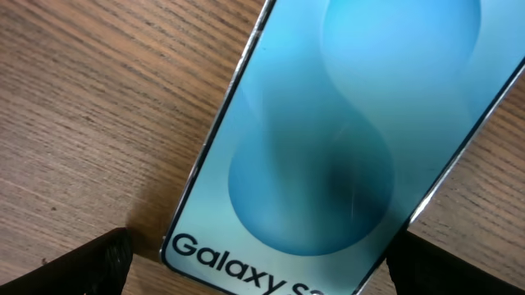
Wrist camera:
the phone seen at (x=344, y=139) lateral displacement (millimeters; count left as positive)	-26
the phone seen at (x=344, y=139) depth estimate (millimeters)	82
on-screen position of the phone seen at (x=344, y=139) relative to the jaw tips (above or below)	above
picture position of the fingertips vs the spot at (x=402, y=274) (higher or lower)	higher
